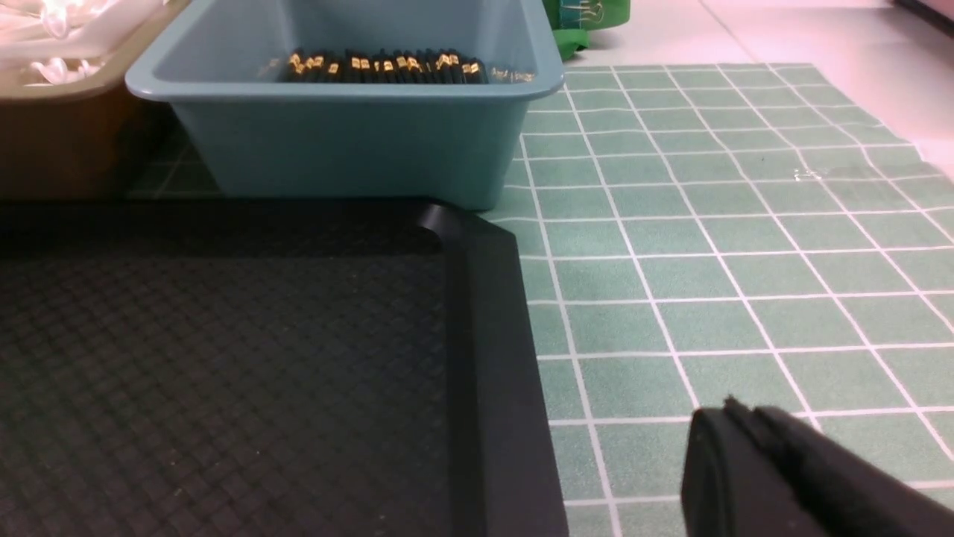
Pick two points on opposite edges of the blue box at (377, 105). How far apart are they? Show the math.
Actual span ~ 17.6 cm
Edge pixels: (172, 105), (528, 105)
Apparent span = 528 - 172 = 356 px
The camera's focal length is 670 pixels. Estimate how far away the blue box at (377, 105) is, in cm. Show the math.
Distance = focal length * actual span / apparent span = 670 * 17.6 / 356 = 33.1 cm
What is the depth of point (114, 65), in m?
0.358
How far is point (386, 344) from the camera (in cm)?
30.2
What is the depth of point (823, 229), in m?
0.387
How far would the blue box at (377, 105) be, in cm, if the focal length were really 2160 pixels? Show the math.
Distance = focal length * actual span / apparent span = 2160 * 17.6 / 356 = 106.8 cm
